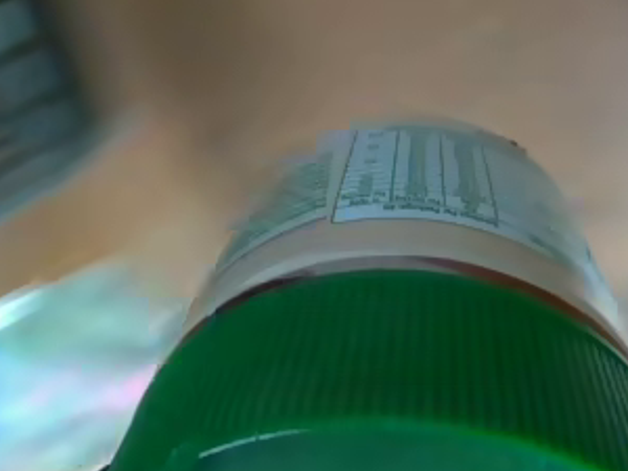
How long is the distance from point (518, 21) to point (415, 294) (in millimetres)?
143

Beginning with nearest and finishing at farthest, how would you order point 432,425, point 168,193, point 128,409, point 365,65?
point 432,425
point 365,65
point 168,193
point 128,409

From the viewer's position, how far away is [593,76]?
175 mm

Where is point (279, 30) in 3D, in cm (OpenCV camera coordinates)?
(-1.3, -8.5, 28.9)

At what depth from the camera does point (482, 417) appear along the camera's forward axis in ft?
0.186

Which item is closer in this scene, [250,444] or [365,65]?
[250,444]

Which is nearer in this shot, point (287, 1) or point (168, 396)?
point (168, 396)

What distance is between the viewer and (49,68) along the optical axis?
0.516 m

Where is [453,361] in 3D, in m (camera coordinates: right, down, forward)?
(0.013, 0.012, 0.062)

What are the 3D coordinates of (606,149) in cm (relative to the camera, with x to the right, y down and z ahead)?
(8.1, -2.4, 18.2)

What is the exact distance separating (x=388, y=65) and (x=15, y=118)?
35.8 centimetres

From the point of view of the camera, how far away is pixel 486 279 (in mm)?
73

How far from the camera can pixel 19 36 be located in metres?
0.500

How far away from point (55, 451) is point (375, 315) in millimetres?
1066

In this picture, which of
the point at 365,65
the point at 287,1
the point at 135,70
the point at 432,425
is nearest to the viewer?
the point at 432,425

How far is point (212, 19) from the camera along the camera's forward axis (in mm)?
332

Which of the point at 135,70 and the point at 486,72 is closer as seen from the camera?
the point at 486,72

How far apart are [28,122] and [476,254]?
498 millimetres

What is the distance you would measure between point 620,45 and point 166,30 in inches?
10.66

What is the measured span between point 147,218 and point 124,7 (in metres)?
0.214

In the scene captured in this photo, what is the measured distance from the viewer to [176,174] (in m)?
0.476

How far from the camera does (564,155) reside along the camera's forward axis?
195 mm

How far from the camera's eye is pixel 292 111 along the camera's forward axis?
0.310 meters
